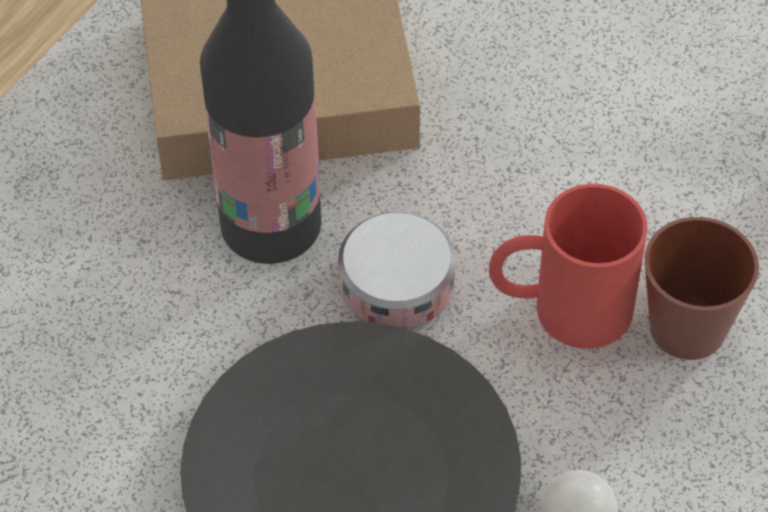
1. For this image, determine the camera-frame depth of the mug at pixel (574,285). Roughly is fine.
139 centimetres
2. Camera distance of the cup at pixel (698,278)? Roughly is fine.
146 centimetres
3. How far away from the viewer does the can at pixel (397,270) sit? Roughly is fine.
145 centimetres
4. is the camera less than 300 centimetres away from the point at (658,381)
Yes
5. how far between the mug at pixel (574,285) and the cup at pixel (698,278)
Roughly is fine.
12 centimetres
